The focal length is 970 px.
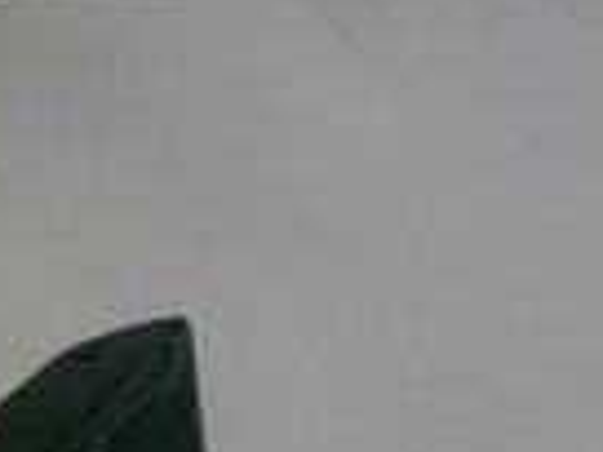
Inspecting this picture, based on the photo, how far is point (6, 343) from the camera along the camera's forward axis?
217 millimetres

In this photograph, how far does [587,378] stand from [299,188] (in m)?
0.096

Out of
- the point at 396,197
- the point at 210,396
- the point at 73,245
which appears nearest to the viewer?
the point at 210,396

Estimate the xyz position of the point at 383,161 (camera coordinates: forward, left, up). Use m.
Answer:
(0.296, -0.026, 0.019)

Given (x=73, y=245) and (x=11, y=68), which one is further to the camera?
(x=11, y=68)

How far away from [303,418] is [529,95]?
181 mm

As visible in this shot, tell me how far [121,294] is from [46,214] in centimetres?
3.2

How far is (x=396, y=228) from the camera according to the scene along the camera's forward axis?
0.270 m

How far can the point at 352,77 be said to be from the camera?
1.086 ft

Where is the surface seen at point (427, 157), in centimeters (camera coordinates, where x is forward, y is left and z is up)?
(30.2, -4.0, 2.1)

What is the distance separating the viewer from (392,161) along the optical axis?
0.971ft

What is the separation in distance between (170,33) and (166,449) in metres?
0.263

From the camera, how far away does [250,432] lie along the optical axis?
0.678 feet

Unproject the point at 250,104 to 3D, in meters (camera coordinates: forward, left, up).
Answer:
(0.306, 0.013, 0.036)

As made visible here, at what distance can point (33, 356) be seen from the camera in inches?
8.45

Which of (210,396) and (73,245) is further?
(73,245)

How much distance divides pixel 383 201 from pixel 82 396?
0.680ft

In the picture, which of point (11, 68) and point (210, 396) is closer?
point (210, 396)

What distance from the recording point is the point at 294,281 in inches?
9.67

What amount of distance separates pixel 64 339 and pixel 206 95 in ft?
0.358

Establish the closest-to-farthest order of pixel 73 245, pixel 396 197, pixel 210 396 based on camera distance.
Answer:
pixel 210 396 → pixel 73 245 → pixel 396 197

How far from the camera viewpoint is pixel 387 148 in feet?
0.990

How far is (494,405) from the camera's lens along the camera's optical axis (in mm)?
223
